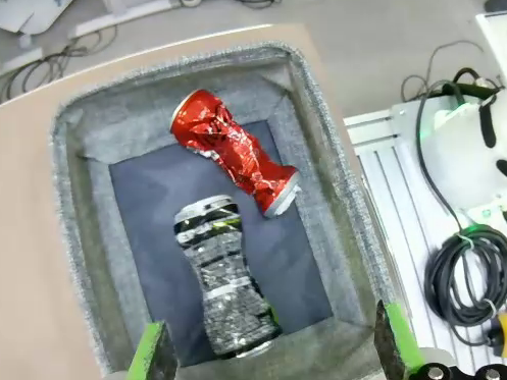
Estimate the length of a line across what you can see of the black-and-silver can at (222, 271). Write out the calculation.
Actual size ≈ 12.3 cm
Endpoints: (198, 201), (249, 350)
Size in the image = √((249 − 198)² + (350 − 201)²) = 157 px
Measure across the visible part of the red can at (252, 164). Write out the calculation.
Actual size ≈ 12.7 cm
Endpoints: (179, 105), (293, 198)
Size in the image = √((293 − 179)² + (198 − 105)²) = 147 px
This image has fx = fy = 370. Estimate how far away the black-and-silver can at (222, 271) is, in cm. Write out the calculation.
Depth = focal length × actual size ÷ size in the image = 370 × 12.3 ÷ 157 = 29.0 cm
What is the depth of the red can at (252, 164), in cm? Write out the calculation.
Depth = focal length × actual size ÷ size in the image = 370 × 12.7 ÷ 147 = 32.0 cm
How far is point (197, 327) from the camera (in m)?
0.322
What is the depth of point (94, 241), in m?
0.302
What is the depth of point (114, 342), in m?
0.270
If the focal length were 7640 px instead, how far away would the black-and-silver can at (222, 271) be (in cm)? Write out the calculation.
Depth = focal length × actual size ÷ size in the image = 7640 × 12.3 ÷ 157 = 598.5 cm
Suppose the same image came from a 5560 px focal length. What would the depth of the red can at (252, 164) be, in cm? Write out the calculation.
Depth = focal length × actual size ÷ size in the image = 5560 × 12.7 ÷ 147 = 480.4 cm
